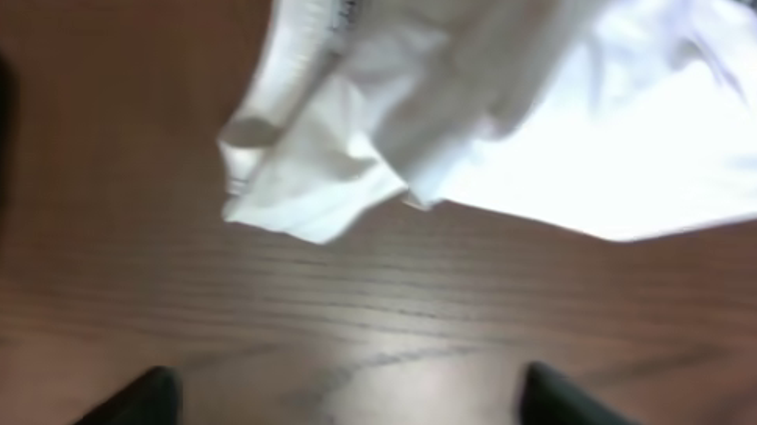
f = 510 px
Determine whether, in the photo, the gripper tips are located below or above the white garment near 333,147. below
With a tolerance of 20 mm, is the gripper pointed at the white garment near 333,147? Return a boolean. true
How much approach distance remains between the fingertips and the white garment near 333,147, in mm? 118
